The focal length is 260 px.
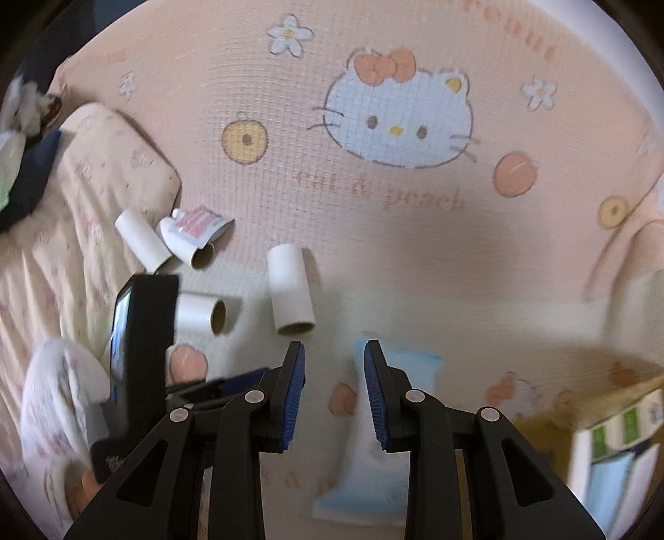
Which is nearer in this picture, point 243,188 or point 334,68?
point 334,68

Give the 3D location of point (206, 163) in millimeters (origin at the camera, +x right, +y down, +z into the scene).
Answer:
(-185, -171, 318)

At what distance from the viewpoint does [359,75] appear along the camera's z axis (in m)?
0.230

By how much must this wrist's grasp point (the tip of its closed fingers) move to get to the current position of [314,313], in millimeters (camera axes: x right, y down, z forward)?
(-24, 10, 211)

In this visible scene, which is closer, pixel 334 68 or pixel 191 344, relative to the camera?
pixel 334 68

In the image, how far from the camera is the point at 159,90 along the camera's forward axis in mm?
244

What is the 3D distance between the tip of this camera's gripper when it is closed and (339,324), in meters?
0.208

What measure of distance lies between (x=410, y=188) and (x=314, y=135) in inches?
5.82

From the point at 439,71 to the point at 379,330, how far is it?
34.1cm

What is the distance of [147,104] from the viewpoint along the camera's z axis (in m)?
0.260

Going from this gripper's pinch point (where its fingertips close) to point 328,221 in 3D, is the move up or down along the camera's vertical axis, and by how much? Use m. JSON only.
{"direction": "up", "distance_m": 0.117}

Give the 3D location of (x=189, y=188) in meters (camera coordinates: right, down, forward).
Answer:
(-0.231, -0.146, 0.350)

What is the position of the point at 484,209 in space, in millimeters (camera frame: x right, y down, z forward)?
(230, -103, 324)

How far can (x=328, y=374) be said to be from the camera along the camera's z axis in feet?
0.988

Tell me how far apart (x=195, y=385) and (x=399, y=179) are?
0.332m

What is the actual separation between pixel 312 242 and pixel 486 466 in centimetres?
33.8

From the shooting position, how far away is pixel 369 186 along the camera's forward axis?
330 millimetres

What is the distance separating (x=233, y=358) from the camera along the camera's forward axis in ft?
0.986

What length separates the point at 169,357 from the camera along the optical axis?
29.2cm

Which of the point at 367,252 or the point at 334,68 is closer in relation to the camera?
the point at 334,68

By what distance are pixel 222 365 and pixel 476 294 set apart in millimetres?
383

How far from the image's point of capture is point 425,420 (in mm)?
65

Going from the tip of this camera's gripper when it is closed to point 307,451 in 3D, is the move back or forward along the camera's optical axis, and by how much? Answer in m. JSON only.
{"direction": "forward", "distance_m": 0.119}

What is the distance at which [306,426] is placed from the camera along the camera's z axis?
264 mm

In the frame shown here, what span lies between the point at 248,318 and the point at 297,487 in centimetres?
23.1
